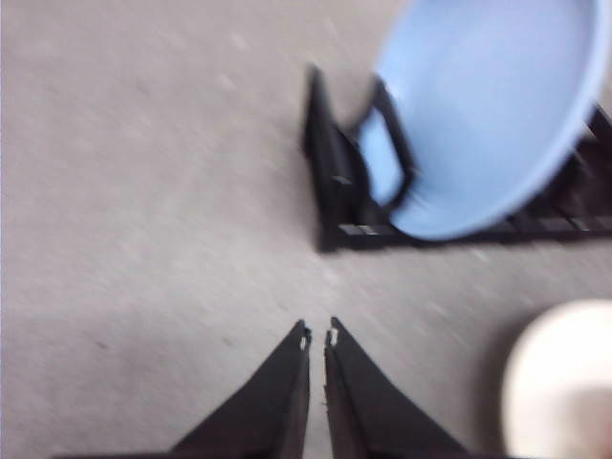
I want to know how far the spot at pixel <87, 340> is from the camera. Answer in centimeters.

That's 26.1 cm.

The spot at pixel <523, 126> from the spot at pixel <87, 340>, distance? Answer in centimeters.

29.0 cm

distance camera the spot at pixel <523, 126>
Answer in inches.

It's roughly 10.3 in from the lens.

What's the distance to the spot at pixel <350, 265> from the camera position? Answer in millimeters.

That's 323 mm.

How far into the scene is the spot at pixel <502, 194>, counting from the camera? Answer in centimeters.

I'd estimate 25.8 cm.

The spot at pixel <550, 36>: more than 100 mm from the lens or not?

yes

